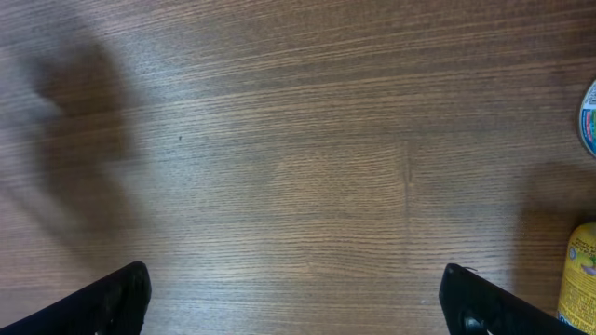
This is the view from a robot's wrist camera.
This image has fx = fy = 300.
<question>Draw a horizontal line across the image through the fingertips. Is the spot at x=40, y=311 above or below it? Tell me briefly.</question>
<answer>The spot at x=40, y=311 appears below the fingertips in the image.</answer>
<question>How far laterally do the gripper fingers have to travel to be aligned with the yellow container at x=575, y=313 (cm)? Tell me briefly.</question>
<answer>Approximately 16.8 cm right.</answer>
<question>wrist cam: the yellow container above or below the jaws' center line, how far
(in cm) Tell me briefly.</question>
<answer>Around 8.4 cm down, I think.</answer>
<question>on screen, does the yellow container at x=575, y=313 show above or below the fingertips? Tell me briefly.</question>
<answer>In the camera image, the yellow container at x=575, y=313 is below the fingertips.</answer>
